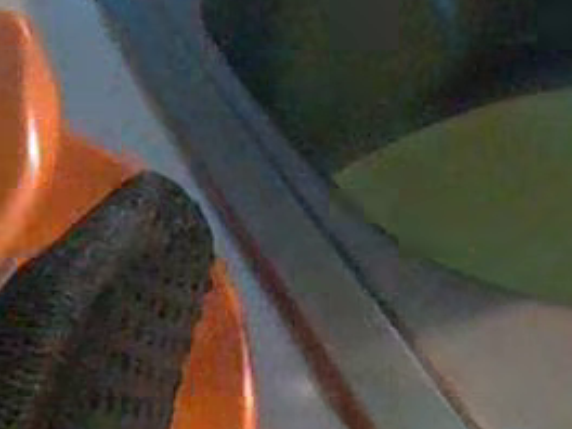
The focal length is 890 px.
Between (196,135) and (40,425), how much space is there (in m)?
0.238

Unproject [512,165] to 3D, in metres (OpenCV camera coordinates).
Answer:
(0.130, -0.028, 0.490)

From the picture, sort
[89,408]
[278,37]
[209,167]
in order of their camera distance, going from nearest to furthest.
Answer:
1. [89,408]
2. [209,167]
3. [278,37]

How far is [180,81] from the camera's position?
1.100 ft

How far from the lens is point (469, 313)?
0.217 metres

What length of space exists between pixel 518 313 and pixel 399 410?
0.043 metres

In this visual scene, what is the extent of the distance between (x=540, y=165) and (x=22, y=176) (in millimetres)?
359

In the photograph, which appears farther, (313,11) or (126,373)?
(313,11)

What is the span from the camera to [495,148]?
1.653 ft

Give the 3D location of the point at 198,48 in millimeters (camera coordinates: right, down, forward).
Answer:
(-35, -67, 356)

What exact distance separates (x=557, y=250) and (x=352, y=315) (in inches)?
9.80

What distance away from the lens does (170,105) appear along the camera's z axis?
32.1 cm

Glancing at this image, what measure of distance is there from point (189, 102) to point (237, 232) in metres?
0.081

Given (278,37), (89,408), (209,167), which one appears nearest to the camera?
(89,408)

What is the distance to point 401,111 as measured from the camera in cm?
52.1

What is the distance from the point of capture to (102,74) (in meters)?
0.352

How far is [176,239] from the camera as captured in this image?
0.095 meters

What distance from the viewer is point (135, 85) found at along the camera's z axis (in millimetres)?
340

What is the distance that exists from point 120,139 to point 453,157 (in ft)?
0.814

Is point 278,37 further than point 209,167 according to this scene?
Yes

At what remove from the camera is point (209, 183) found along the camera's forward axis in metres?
0.281

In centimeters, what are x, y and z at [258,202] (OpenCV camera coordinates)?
(-0.7, -0.4, 26.5)
